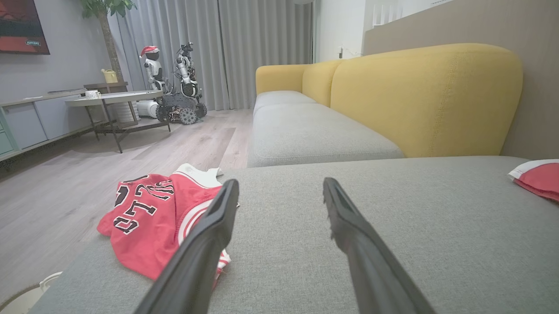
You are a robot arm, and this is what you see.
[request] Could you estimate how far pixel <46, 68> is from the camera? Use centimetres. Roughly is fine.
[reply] Its depth is about 207 centimetres.
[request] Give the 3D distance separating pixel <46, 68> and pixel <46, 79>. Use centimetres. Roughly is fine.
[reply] Around 12 centimetres, point to point.
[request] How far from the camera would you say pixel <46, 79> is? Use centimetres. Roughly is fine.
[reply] Somewhere near 206 centimetres.
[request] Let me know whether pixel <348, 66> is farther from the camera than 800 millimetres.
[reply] Yes
